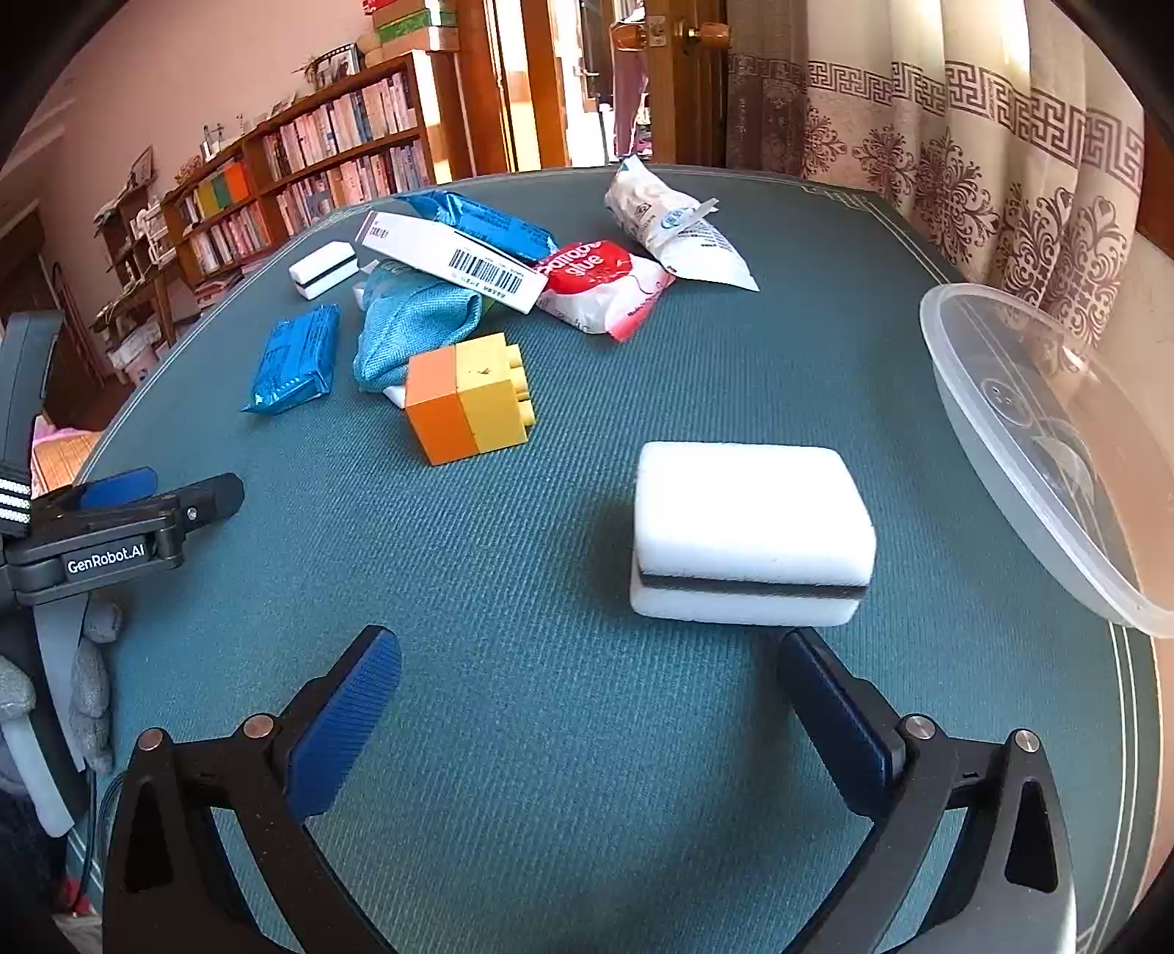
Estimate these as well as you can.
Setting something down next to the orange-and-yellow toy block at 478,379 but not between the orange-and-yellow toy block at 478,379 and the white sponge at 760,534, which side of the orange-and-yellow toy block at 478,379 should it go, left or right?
left
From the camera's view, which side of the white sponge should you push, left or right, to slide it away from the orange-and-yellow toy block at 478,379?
left
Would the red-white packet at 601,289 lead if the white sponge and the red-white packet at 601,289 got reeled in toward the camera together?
no
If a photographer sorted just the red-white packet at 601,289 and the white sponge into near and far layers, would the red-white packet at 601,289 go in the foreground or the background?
the background
